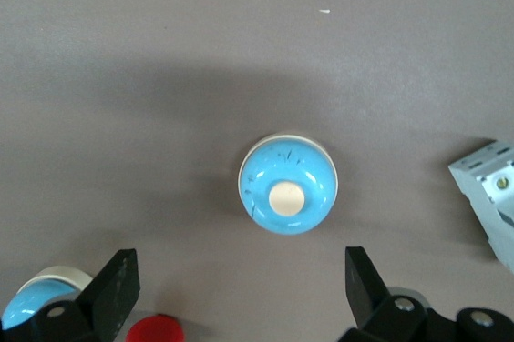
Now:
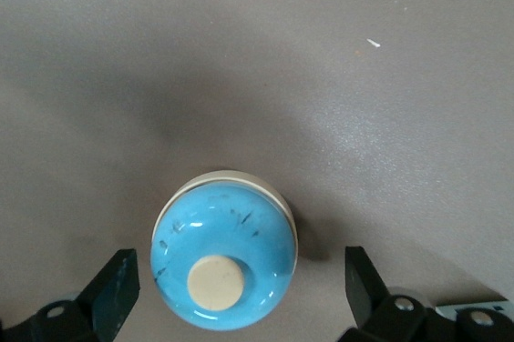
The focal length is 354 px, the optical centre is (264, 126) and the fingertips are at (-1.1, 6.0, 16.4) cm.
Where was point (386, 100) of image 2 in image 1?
[350, 44]
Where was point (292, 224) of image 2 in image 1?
[323, 150]
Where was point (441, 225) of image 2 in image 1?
[426, 109]
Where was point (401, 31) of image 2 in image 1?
out of view
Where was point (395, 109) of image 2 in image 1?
[359, 47]
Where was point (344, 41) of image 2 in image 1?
[304, 19]
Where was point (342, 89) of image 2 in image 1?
[317, 50]
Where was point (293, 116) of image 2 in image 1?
[294, 82]
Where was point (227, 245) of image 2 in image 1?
[283, 174]
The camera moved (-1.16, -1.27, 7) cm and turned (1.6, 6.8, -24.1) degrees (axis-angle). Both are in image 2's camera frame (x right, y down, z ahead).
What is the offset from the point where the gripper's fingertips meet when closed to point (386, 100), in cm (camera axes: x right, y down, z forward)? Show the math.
Match in image 1: (350, 44)
Lens distortion: small
With the camera's turn undone = (350, 44) rotated by (-1.6, -6.8, 24.1) degrees = (330, 88)
Disparity in x = 330 - 386 = -56 px
Pixels from centre = 330 - 264 = 66 px
Depth = (focal length · move right - pixels from centre · move ahead) / disparity = (354 · (-1.16) - 66 · 7) / (-56) = (-410.64 - 462) / (-56) = -872.64 / (-56) = 15.6 cm
Right of the camera = (x - centre x) · depth / focal length = (386 - 264) · 15.6 / 354 = 5.4 cm
Down from the camera = (y - centre y) · depth / focal length = (100 - 126) · 15.6 / 354 = -1.1 cm
Offset = (right, down, depth) - fingertips = (5.4, -1.1, 15.6) - (-1.1, 6.0, 16.4) = (6.5, -7.1, -0.8) cm
Between the fingers? no
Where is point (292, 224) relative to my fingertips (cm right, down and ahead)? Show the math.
Match in image 1: (323, 150)
Lens distortion: small
With the camera's turn undone = (323, 150) rotated by (-1.6, -6.8, 24.1) degrees = (265, 173)
Disparity in y = 173 - 224 = -51 px
Pixels from centre = 173 - 126 = 47 px
Depth = (focal length · move down - pixels from centre · move ahead) / disparity = (354 · (-1.27) - 47 · 7) / (-51) = (-449.58 - 329) / (-51) = -778.58 / (-51) = 15.3 cm
Right of the camera = (x - centre x) · depth / focal length = (292 - 264) · 15.3 / 354 = 1.2 cm
Down from the camera = (y - centre y) · depth / focal length = (224 - 126) · 15.3 / 354 = 4.2 cm
Offset = (right, down, depth) - fingertips = (1.2, 4.2, 15.3) - (-1.1, 6.0, 16.4) = (2.3, -1.8, -1.1) cm
Between the fingers? maybe
